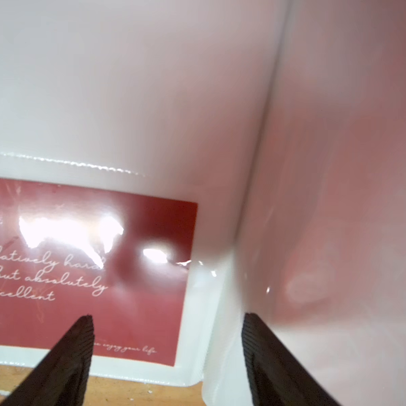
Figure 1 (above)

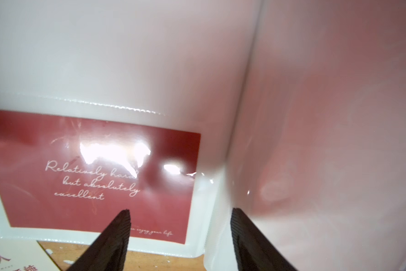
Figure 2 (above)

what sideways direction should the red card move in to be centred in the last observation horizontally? right
